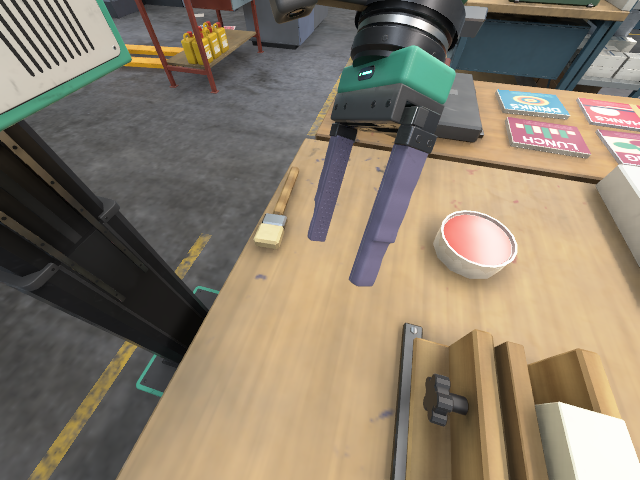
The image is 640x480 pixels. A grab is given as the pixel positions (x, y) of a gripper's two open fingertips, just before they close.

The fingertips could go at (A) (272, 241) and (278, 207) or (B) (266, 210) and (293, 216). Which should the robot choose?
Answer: B

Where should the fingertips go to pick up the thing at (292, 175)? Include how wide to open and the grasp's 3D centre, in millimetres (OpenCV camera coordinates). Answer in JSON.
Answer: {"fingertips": [[273, 203], [293, 206]], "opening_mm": 39, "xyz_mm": [-69, -66, 482]}

